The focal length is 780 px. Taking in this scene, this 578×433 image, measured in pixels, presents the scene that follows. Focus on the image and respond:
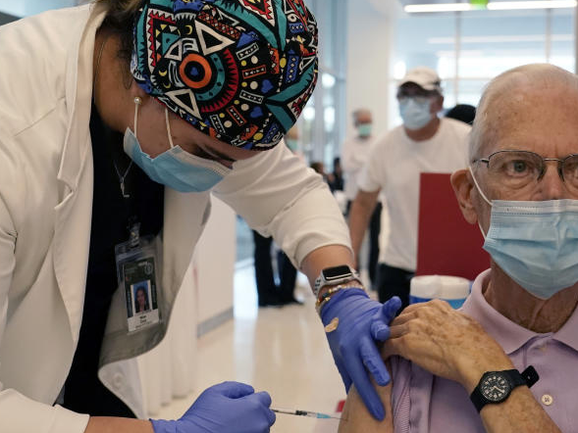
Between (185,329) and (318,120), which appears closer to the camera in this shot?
(185,329)

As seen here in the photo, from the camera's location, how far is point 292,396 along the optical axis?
3.95m

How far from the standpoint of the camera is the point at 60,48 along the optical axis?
3.91 feet

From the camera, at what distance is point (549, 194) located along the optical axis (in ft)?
3.96

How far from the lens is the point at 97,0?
1301 mm

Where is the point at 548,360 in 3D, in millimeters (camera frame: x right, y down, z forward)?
(399, 223, 1204)

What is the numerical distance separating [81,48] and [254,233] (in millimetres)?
5558

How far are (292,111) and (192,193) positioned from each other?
1.17 ft

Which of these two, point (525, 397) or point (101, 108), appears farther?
point (101, 108)

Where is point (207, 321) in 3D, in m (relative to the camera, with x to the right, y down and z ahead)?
(-0.56, 0.73, 5.36)

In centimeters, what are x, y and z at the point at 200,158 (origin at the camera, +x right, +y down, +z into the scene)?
(-14, -9, 124)

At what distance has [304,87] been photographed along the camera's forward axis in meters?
1.19

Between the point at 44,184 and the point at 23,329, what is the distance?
0.23 meters

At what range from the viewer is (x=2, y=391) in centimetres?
99

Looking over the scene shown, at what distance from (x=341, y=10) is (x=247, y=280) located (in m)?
5.86

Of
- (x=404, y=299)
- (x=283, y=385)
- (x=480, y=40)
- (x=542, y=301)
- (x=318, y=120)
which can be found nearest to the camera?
(x=542, y=301)

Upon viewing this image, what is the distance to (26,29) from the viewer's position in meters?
1.21

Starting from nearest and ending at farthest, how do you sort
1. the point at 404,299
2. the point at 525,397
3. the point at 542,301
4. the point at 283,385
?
the point at 525,397 < the point at 542,301 < the point at 404,299 < the point at 283,385

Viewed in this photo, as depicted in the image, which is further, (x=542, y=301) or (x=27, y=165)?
(x=542, y=301)

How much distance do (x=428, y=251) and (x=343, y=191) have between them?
6.46 metres

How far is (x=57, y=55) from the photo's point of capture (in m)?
1.18

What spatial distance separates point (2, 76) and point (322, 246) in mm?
724

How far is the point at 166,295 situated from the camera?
1.52 metres
